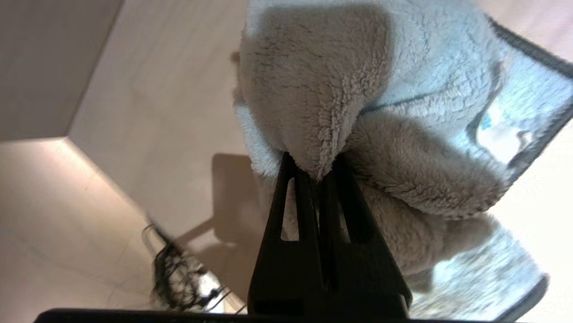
What depth would a depth sensor at the camera report for the spot at [128, 123]? A rough figure will do.
18 centimetres
What's the camera depth reading for the spot at [24, 111]? A rough figure will do.
18 centimetres
Given 10 centimetres, is the spot at [119, 80] nearer the camera than that?
No
How far is the spot at [390, 133] from me, looking through this camera? A rough figure will do.
12 centimetres
